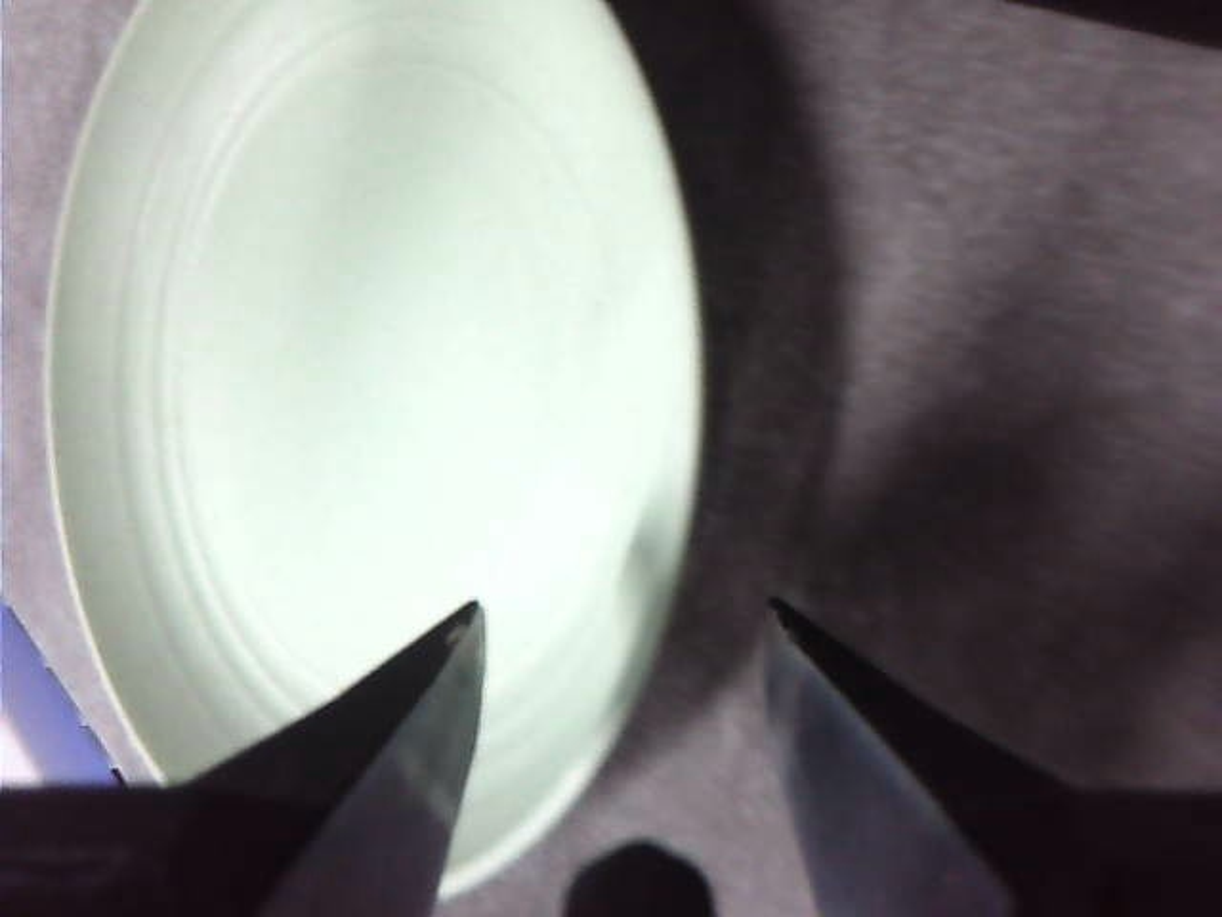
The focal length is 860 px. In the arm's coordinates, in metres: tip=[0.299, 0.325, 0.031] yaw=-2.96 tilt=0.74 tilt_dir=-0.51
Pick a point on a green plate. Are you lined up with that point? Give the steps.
Green plate: at (365, 383)
Spot straight below the gripper: (651, 617)
Gap right in the picture: about -0.082 m
Gap up in the picture: about 0.046 m
Picture right, in the arm's axes = (cos(yaw), sin(yaw)) = (cos(-2.96), sin(-2.96)) = (-0.984, -0.181)
Picture up, in the arm's axes = (-sin(yaw), cos(yaw)) = (0.181, -0.984)
Move = gap right * picture right + gap up * picture up = -0.082 * (-0.984, -0.181) + 0.046 * (0.181, -0.984) = (0.089, -0.030) m
Goal = tip + move = (0.299, 0.325) + (0.089, -0.030) = (0.388, 0.295) m
Length of the move = sqrt(0.089^2 + (-0.030)^2) = 0.094 m
Lined up (within 0.02 m)? 0.094 >= 0.02, so no
